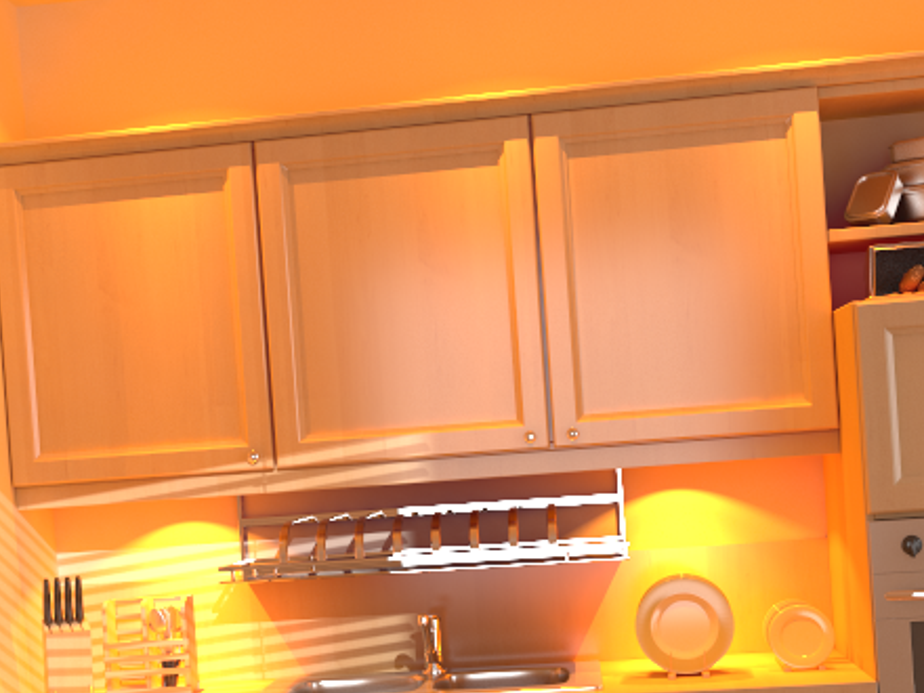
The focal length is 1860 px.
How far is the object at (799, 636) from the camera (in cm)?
388.7
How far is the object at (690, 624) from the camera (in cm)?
392.4
